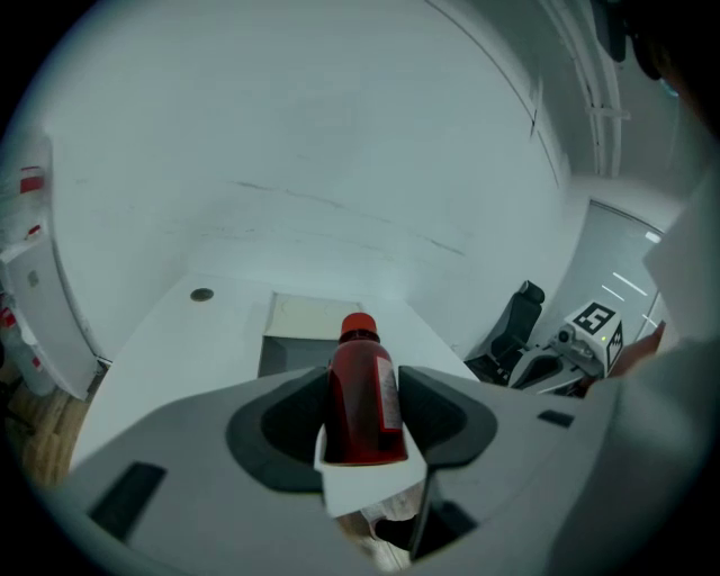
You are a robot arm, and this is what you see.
How far is the spot at (433,296) from me, looking through this camera? Answer in centimeters. Leave out the unit.
84.6
Could you tell me how far apart the spot at (433,296) and the spot at (401,235) really are? Answer in centimeters. Leave out the unit.
41.4
Which of the spot at (401,235) or the spot at (444,406) is the shorter distance from the camera?
spot at (444,406)
Which of the spot at (251,258) and the spot at (401,209) is at the greater distance from the camera?
spot at (401,209)
Is the camera closer to the spot at (434,137) than to the spot at (460,380)? Return a boolean.
False
